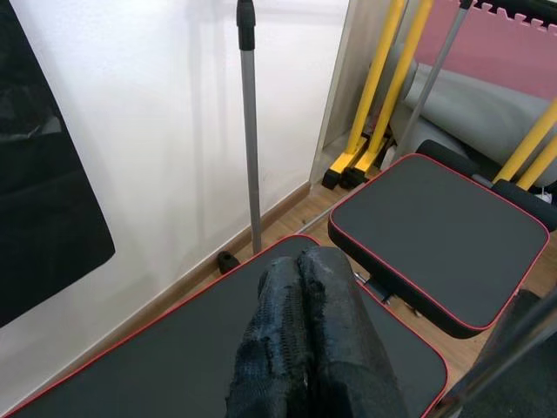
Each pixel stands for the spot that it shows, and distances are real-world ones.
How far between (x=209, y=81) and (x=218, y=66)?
3.1 cm

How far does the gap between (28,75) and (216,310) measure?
332mm

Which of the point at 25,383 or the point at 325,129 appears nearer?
the point at 25,383

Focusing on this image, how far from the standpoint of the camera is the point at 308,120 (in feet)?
3.174

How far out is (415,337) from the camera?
0.441m

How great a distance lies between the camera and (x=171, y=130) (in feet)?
2.016

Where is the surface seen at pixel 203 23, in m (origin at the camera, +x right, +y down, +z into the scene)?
(-0.125, -0.293, 0.550)

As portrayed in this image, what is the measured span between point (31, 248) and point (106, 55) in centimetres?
26.4

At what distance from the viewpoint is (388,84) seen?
1.177m

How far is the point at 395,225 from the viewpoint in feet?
1.871

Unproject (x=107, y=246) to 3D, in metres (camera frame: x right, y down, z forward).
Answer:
(-0.273, 0.059, 0.547)

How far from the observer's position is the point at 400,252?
20.98 inches

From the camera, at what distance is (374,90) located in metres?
1.106

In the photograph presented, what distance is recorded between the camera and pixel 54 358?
68.0 cm

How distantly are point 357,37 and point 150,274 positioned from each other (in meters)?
0.895

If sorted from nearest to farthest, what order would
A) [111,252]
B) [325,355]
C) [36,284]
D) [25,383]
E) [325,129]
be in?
[325,355]
[36,284]
[111,252]
[25,383]
[325,129]

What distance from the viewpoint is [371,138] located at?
1284 millimetres

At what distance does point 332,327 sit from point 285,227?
100.3 cm

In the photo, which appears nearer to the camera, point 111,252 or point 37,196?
point 37,196

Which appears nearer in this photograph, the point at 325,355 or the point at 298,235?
the point at 325,355

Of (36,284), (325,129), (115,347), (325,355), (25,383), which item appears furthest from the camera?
(325,129)

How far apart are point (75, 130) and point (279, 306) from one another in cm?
49.5

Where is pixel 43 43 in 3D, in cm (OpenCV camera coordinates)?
(-26.5, -18.3, 38.6)
